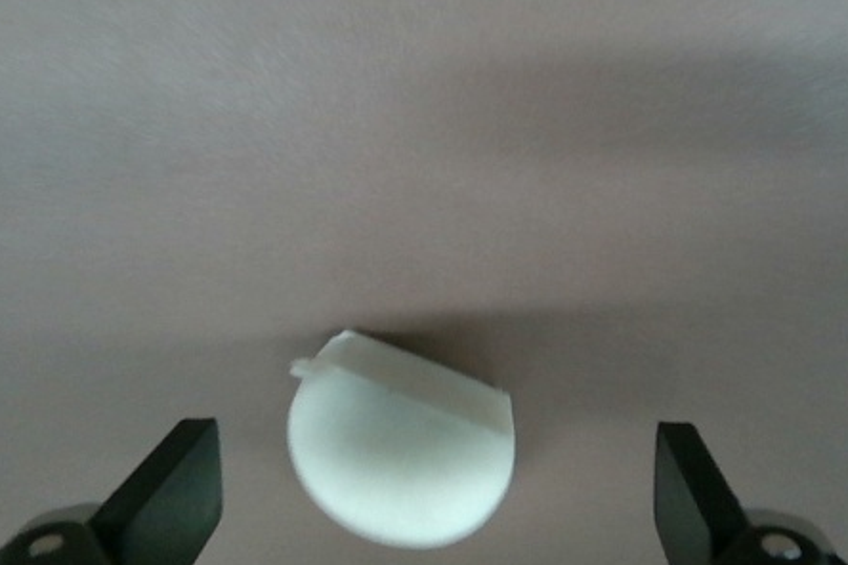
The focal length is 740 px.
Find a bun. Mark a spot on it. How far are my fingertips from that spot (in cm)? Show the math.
Where the fingertips would meet: at (436, 465), depth ≈ 16.4 cm
Bun: at (403, 466), depth ≈ 20.4 cm
Forward = object depth - fingertip depth = 20.4 - 16.4 = 4.0 cm
Right of the fingertips ≈ -1.2 cm
Down from the fingertips ≈ 1.5 cm
Distance = √(forward² + right² + down²) = √(4.0² + (-1.2)² + 1.5²) = 4.4 cm
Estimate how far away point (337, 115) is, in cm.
21.5
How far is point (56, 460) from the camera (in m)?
0.229
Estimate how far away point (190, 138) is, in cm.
21.5
